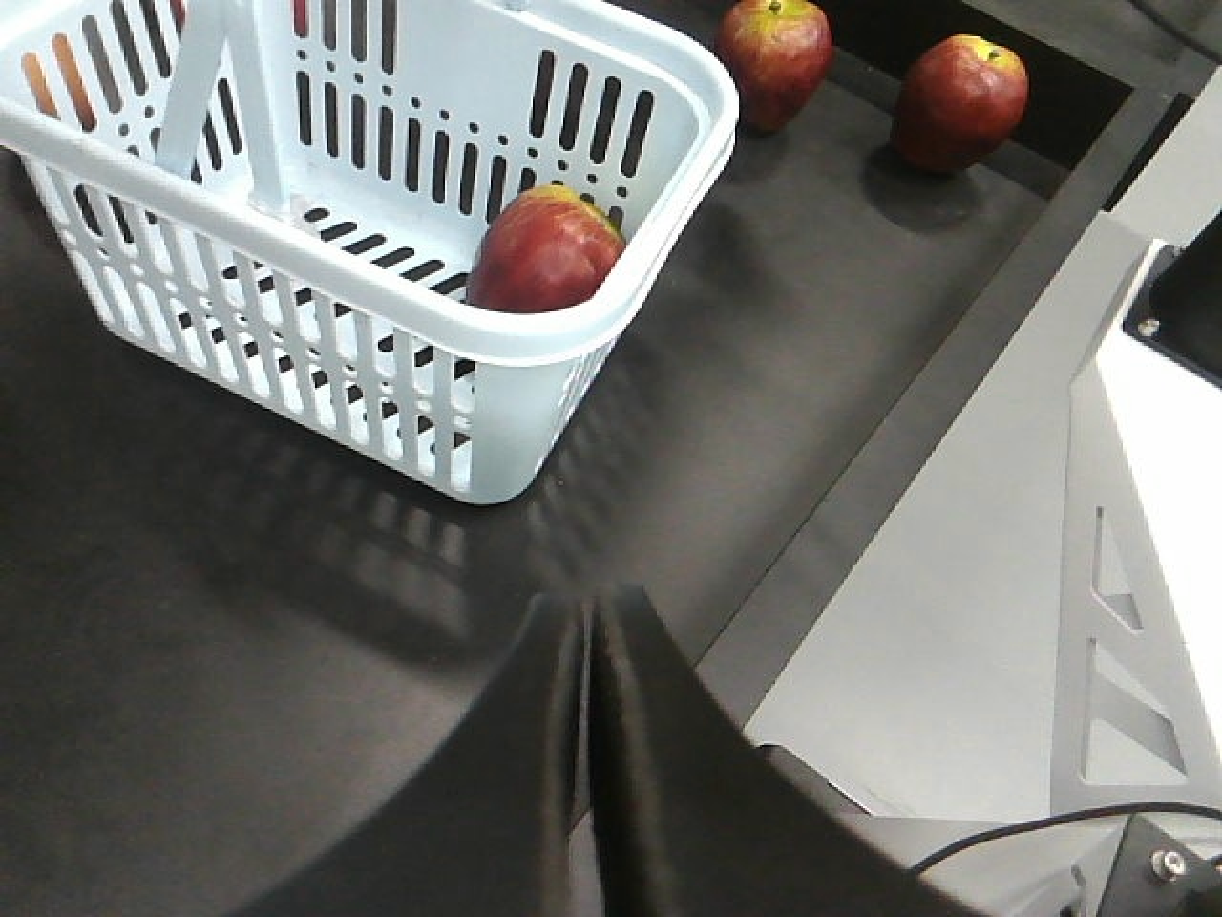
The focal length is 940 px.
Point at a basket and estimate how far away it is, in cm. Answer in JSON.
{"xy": [476, 362], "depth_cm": 31.4}
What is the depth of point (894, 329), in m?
0.540
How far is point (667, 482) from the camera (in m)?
0.456
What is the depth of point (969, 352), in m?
0.510
